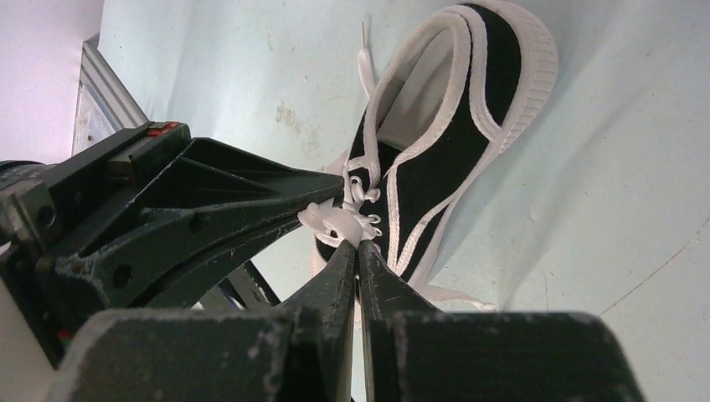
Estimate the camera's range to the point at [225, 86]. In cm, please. 37.9
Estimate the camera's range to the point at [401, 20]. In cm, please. 25.2
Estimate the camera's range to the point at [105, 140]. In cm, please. 15.1
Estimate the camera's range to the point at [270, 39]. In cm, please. 32.9
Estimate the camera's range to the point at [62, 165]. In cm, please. 12.9
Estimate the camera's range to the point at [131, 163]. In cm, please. 14.1
